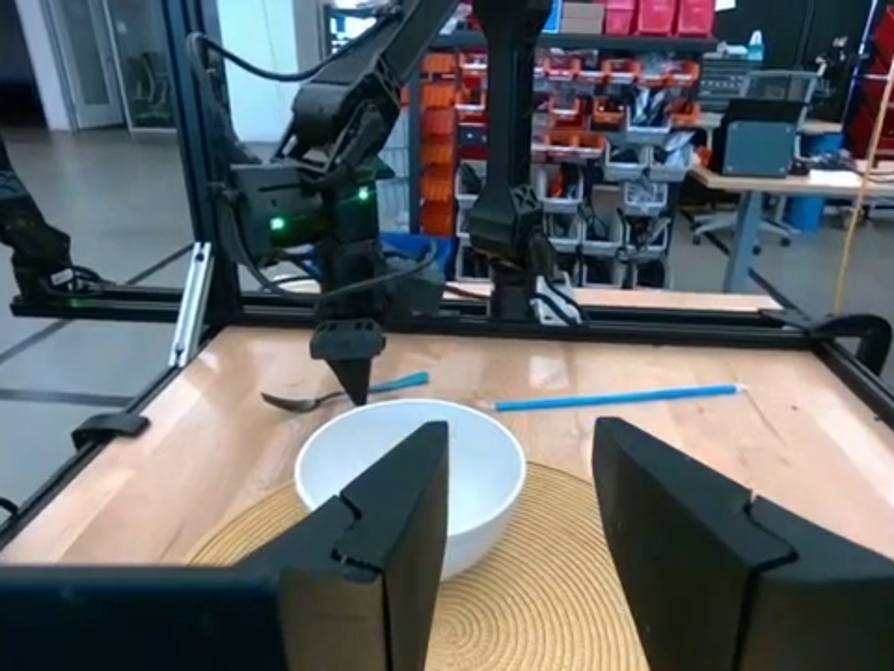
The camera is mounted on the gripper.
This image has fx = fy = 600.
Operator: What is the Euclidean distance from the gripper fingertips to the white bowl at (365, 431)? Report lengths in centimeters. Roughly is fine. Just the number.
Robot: 36
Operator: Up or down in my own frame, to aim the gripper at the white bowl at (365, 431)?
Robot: down
